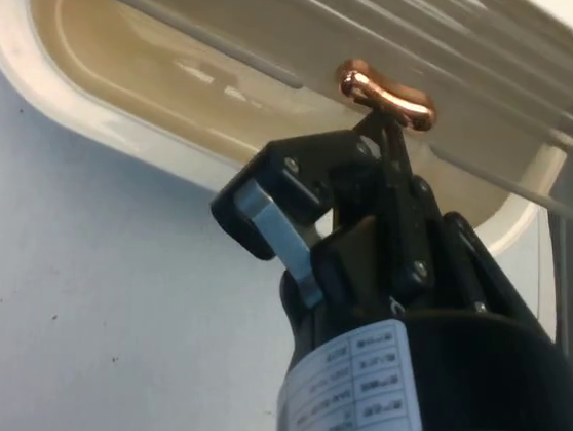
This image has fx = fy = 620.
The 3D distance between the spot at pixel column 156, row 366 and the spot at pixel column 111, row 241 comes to 4.4 in.
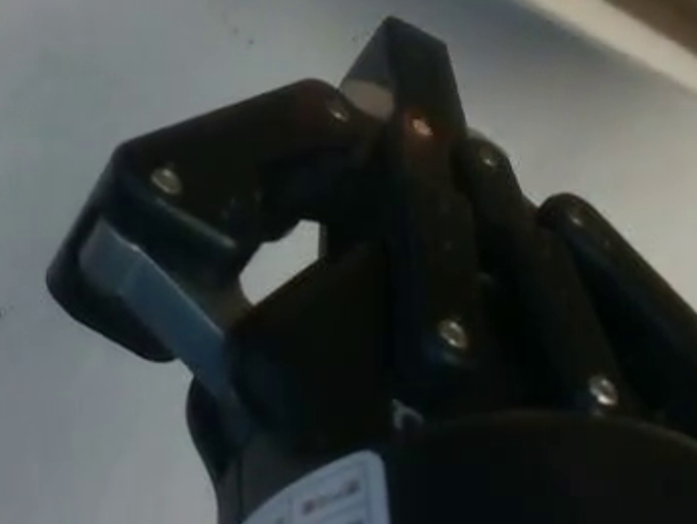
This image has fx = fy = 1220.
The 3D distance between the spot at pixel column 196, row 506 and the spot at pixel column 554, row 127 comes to 7.4 in.
